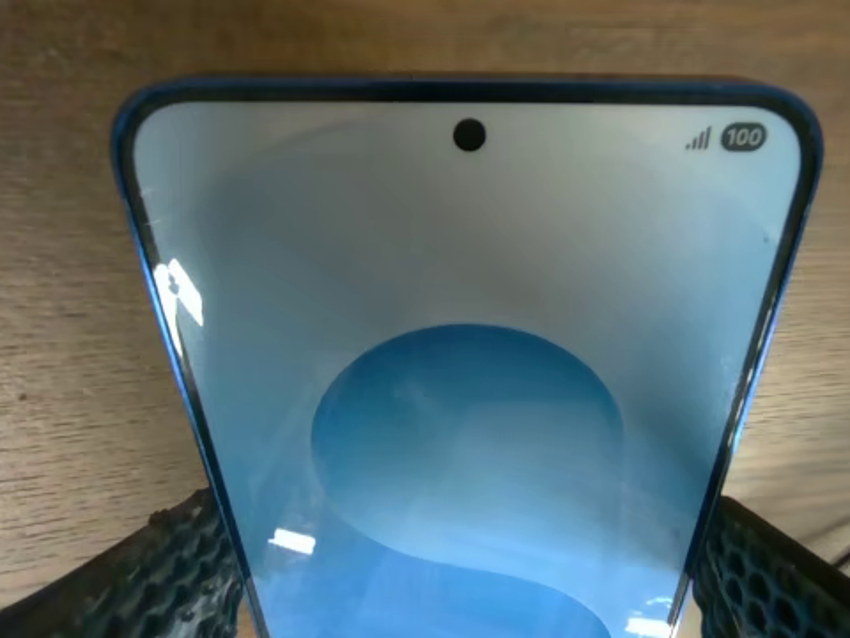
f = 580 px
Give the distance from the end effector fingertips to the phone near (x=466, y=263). It measures 5.0 cm.
